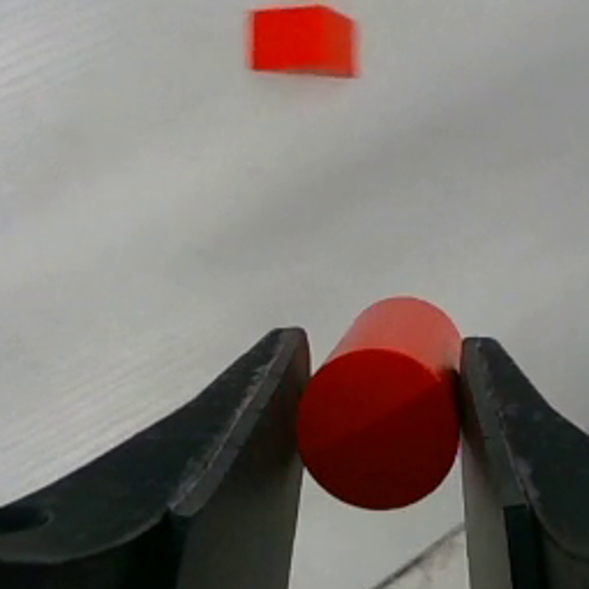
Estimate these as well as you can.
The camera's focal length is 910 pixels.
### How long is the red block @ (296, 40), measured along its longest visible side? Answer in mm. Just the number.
43

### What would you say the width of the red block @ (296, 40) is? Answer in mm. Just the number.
27

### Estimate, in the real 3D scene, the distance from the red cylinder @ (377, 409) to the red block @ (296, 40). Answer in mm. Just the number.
262

